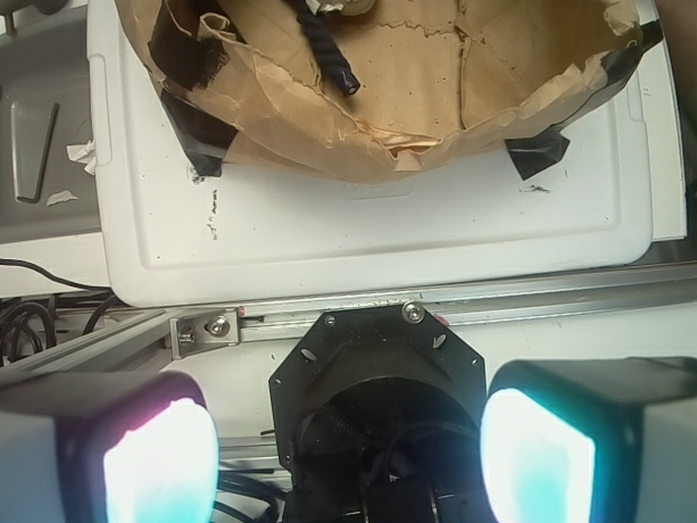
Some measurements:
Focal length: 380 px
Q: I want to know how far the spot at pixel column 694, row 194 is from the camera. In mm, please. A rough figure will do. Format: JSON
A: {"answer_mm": 287}
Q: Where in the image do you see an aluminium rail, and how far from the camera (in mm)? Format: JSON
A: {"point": [500, 297], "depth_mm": 289}
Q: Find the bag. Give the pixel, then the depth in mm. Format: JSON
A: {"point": [500, 82], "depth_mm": 280}
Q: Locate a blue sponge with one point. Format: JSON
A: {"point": null}
